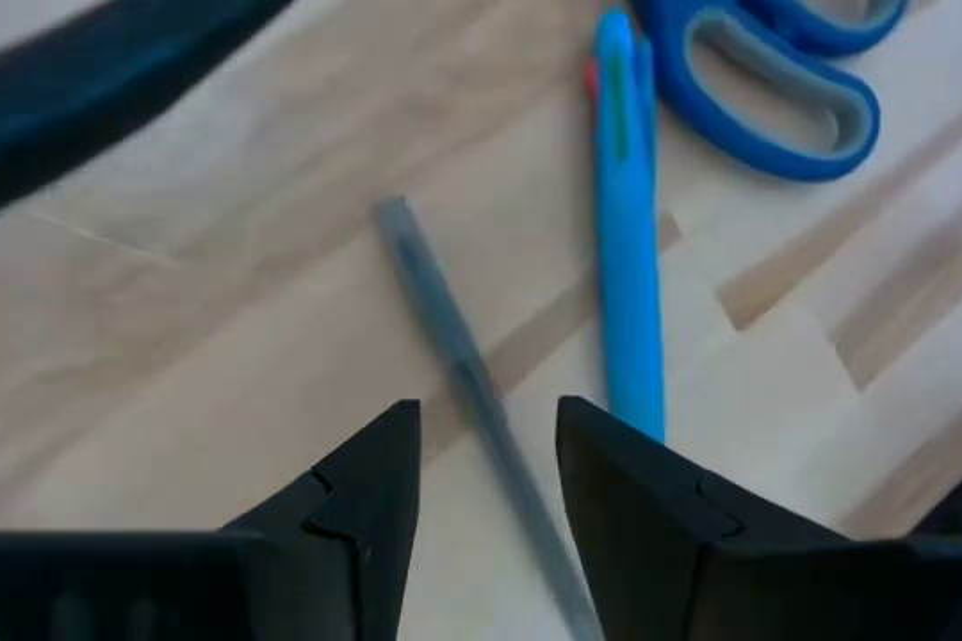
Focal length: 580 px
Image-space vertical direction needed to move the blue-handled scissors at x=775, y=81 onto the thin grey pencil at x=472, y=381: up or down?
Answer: down
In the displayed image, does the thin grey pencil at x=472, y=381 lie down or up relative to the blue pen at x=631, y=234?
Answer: down
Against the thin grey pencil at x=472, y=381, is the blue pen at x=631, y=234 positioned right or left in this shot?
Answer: right
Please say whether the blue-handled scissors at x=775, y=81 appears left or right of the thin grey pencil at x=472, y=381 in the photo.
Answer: right
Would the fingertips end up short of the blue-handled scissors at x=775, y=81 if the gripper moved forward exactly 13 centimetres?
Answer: no
